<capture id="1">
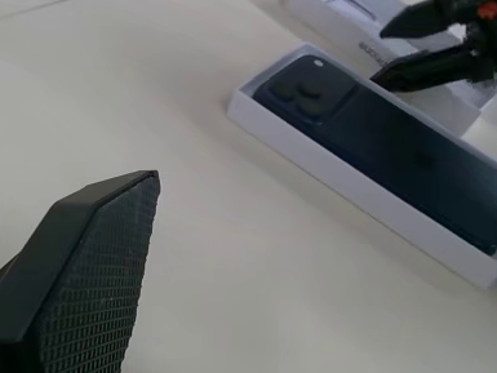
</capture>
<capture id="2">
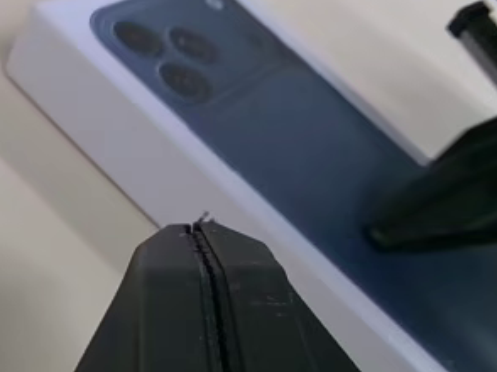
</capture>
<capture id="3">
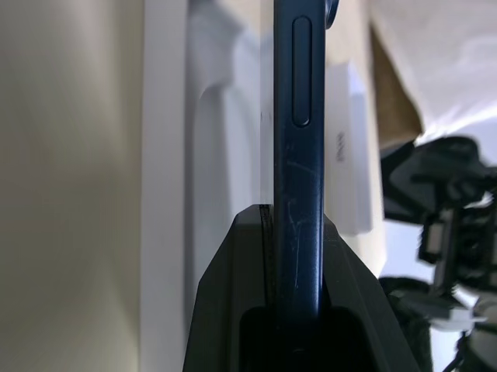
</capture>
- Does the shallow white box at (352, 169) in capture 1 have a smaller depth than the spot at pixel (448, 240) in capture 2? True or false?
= false
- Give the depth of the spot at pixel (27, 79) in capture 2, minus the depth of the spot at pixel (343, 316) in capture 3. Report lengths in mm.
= 114
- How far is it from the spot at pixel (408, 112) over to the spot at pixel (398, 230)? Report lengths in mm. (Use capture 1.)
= 81
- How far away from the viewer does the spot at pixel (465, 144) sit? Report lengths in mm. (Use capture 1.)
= 300
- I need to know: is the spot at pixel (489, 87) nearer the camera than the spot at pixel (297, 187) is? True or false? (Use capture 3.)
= false
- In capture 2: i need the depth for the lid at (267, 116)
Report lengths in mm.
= 197
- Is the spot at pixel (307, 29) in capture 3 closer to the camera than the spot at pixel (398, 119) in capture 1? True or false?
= true
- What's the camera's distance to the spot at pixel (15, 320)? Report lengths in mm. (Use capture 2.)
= 131
